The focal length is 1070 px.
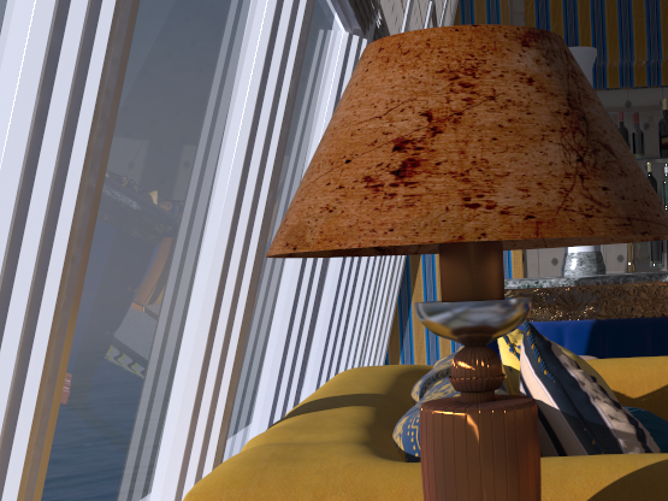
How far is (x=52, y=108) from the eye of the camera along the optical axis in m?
1.74

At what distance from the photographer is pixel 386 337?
10.6 metres

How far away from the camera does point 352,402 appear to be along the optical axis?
202 cm

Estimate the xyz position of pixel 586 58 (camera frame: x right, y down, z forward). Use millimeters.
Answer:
(1251, -954, 5234)

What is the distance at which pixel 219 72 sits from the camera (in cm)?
2122

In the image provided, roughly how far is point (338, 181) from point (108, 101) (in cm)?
84

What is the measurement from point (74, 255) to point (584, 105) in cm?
100

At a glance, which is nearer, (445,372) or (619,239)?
(619,239)

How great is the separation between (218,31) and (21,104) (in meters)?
20.2

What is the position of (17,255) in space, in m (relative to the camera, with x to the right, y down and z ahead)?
(-0.49, 0.01, 1.74)

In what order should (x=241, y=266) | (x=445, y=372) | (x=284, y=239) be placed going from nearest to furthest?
1. (x=284, y=239)
2. (x=445, y=372)
3. (x=241, y=266)

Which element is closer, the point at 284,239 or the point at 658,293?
the point at 284,239

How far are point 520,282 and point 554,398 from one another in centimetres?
228

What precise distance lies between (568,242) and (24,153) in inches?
34.9

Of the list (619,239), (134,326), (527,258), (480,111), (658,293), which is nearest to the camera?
(480,111)

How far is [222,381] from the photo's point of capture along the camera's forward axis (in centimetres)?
324

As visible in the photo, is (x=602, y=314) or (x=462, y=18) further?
(x=462, y=18)

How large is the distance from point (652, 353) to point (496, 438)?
3.05 meters

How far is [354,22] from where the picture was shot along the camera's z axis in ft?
15.1

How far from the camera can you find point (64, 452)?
1993 centimetres

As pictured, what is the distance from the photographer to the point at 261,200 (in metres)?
3.24

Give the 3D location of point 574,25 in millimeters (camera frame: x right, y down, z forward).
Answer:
(2372, -2218, 10436)

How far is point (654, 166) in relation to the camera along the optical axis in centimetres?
530
